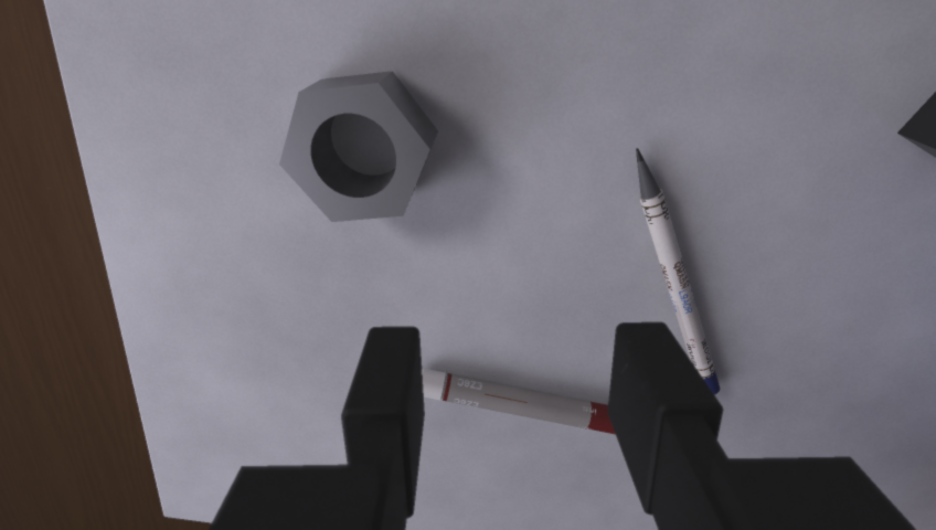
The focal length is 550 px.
1. Is the nut @ 327,167 within 3 centimeters of the gripper's line of approach?
(A) Yes (B) No
(B) No
2. For alignment with the pen @ 517,401, how should the TCP move across and up or down in its own frame?
(A) right by 1.0 centimeters, up by 7.4 centimeters (B) right by 1.0 centimeters, down by 7.4 centimeters
(B) right by 1.0 centimeters, down by 7.4 centimeters
3. Does the ray from the fingers go within 2 centimeters of the spot at 673,251?
(A) No (B) Yes
(A) No
4. How far must the end effector move forward until its tips are level with the pen @ 674,273?
(A) 15.9 centimeters (B) 4.4 centimeters (C) 8.4 centimeters
(C) 8.4 centimeters
5. Q: lateral offset of the pen @ 674,273 from the end effector's fingertips.
(A) left by 6.0 centimeters (B) right by 6.0 centimeters
(B) right by 6.0 centimeters
6. Need to know: does aligning with the spot at 848,348 require a leftward move of the jaws?
(A) Yes (B) No
(B) No
7. What vertical correction in the tool frame aligns the tool tip with the spot at 495,389?
(A) down by 7.0 centimeters (B) up by 7.0 centimeters
(A) down by 7.0 centimeters
